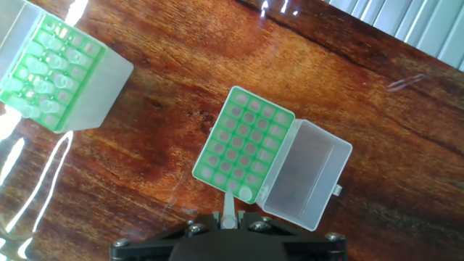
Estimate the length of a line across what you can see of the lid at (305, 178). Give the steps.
Actual size ≈ 14.5 cm
Edges: (286, 219), (327, 131)
Size in pixels = √((327 - 286)² + (219 - 131)²) = 97 px
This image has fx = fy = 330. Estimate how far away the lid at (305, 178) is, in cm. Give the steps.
Depth = focal length · actual size / size in pixels = 330 · 14.5 / 97 = 49.3 cm
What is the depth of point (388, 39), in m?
0.53
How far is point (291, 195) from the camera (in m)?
0.49
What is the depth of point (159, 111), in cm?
52.9
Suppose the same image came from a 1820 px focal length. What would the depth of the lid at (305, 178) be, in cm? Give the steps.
Depth = focal length · actual size / size in pixels = 1820 · 14.5 / 97 = 272.1 cm
